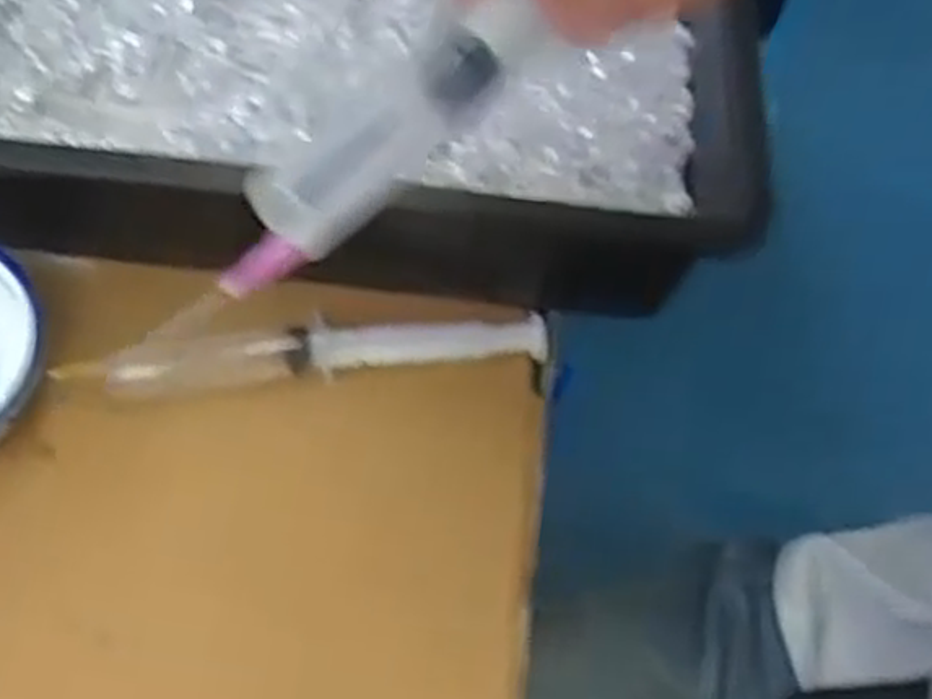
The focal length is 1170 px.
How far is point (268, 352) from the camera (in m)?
0.501
